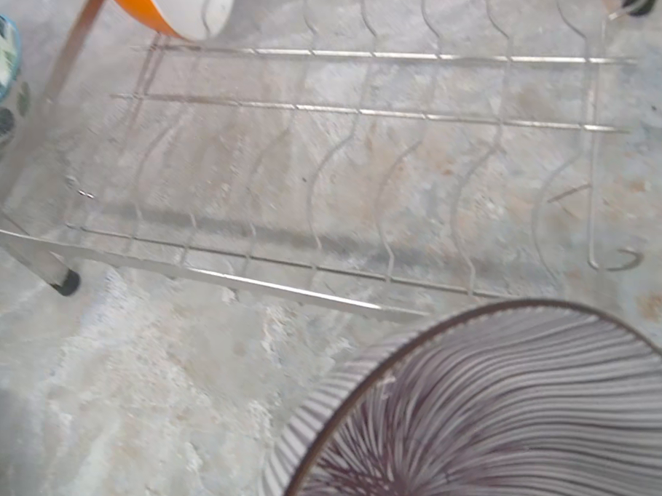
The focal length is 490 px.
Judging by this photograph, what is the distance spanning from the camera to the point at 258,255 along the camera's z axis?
0.29 meters

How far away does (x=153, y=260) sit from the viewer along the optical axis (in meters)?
0.29

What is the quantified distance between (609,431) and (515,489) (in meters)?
0.03

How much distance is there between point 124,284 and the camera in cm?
29.2

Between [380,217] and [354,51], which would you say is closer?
[380,217]

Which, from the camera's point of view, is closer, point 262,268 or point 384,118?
point 262,268

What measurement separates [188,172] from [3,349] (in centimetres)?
16.1

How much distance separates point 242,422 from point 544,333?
17.5 centimetres

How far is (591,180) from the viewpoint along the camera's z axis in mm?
291

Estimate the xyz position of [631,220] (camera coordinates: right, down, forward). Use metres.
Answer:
(0.149, -0.012, 0.280)

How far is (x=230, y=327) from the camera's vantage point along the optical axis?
27.3 centimetres

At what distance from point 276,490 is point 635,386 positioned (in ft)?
0.30

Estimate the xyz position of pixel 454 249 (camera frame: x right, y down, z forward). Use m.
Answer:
(0.064, 0.002, 0.282)

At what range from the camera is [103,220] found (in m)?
0.32

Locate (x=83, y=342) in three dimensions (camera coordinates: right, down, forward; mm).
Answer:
(-152, 54, 276)

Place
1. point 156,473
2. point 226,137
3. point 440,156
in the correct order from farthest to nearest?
point 226,137
point 440,156
point 156,473

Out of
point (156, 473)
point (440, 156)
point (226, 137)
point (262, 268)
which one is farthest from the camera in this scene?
point (226, 137)

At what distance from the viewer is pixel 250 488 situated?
0.23 metres

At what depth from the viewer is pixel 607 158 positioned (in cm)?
29.7

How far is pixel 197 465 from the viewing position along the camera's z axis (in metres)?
0.24

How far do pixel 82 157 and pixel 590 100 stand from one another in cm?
32.9

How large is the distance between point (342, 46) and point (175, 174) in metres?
0.14

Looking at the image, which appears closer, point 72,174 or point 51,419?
point 51,419
